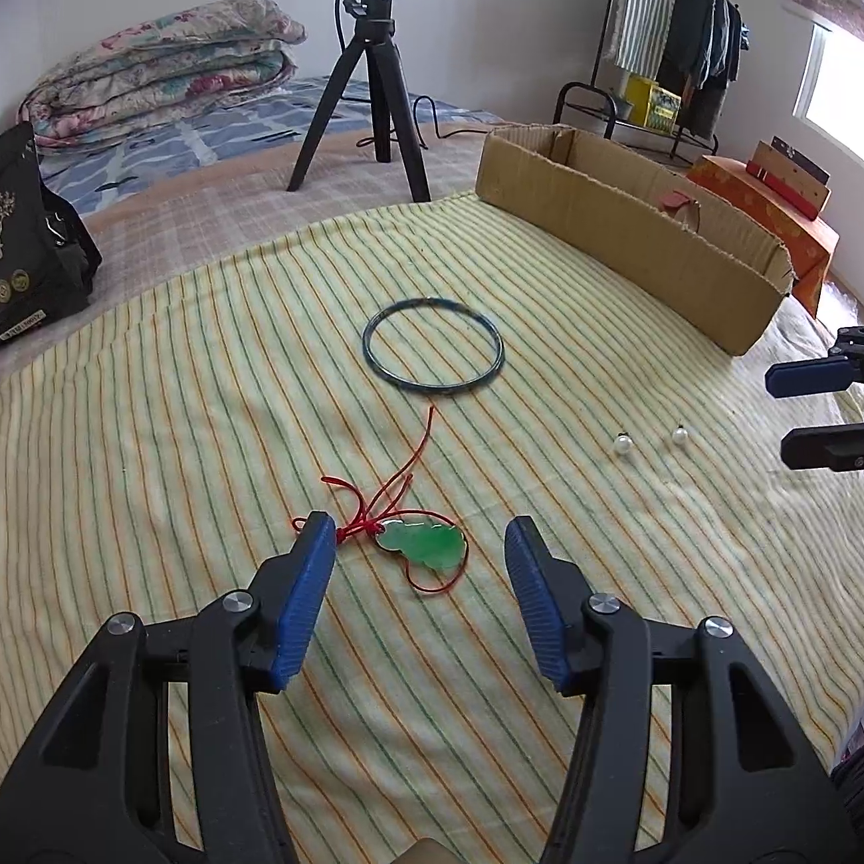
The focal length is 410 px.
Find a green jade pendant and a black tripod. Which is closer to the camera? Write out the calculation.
Green jade pendant: at (431, 544), depth ≈ 13.9 cm
Black tripod: at (393, 85), depth ≈ 24.4 cm
Depths: 13.9 < 24.4
Answer: green jade pendant
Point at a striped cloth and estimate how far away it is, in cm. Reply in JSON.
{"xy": [135, 469], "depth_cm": 14.5}
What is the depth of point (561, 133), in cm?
33.1
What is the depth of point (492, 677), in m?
0.113
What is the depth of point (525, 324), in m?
0.215
